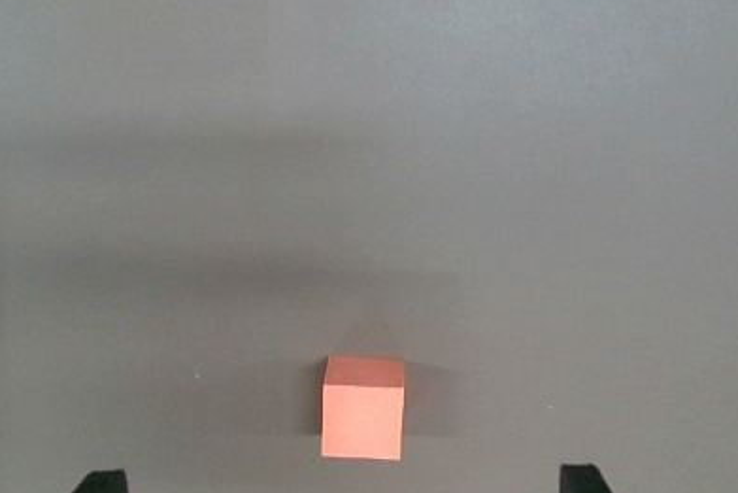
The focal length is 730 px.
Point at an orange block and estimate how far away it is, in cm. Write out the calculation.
Location: (365, 386)
Edge pixels: (360, 458), (365, 358)
Apparent span = sqrt((365 - 360)^2 + (458 - 358)^2) = 100 px
Physical span: about 7.8 cm
Depth = focal length * physical span / apparent span = 730 * 7.8 / 100 = 56.9 cm
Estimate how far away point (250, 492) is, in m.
0.633
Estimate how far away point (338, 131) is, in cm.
57.3
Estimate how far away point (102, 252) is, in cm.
59.0
